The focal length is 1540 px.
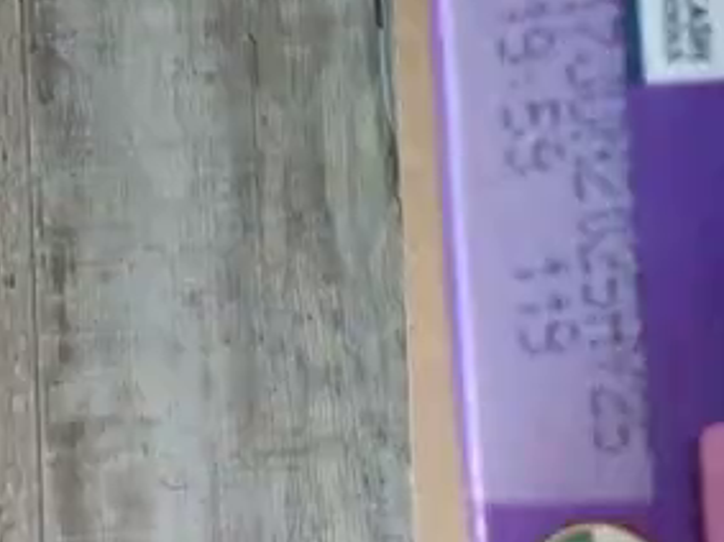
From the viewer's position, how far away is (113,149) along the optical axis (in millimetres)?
377

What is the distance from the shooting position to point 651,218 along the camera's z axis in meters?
0.106

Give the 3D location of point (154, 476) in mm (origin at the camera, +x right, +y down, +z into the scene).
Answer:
(-50, 50, 377)

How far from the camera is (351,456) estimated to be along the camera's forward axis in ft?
1.239

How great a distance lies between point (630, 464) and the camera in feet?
0.357

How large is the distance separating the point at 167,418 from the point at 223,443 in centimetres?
1.5

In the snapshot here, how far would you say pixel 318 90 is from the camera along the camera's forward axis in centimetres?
37.7

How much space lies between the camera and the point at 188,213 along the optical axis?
0.377 meters

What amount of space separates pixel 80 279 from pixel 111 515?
57 mm

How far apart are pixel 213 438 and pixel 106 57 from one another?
97 mm

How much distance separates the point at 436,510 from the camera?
0.308 meters

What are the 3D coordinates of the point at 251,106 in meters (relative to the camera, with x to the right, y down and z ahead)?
(-0.027, -0.041, 0.377)

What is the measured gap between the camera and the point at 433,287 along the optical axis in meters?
0.304

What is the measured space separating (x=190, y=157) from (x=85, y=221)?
30 millimetres

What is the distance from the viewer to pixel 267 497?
14.86 inches

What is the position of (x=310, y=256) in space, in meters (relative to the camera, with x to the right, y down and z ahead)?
(-0.013, -0.003, 0.377)

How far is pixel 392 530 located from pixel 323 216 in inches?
3.07
